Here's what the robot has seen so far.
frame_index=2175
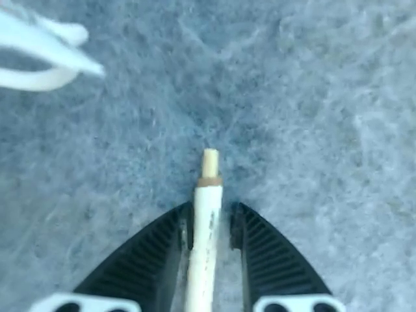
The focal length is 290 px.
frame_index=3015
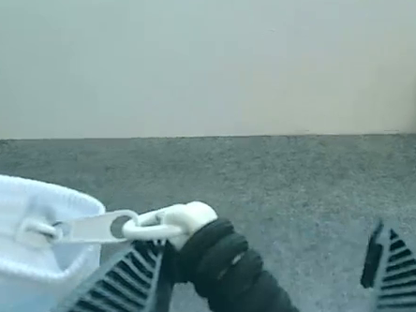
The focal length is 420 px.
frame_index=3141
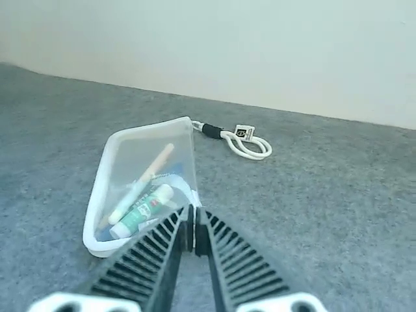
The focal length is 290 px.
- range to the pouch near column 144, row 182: 38.1 cm.
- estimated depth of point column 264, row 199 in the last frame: 36.1 cm.
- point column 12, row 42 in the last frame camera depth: 62.5 cm.
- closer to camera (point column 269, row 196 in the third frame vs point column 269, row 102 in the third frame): Point column 269, row 196 in the third frame.
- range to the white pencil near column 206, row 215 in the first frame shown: 11.8 cm.
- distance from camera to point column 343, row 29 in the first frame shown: 11.0 cm.
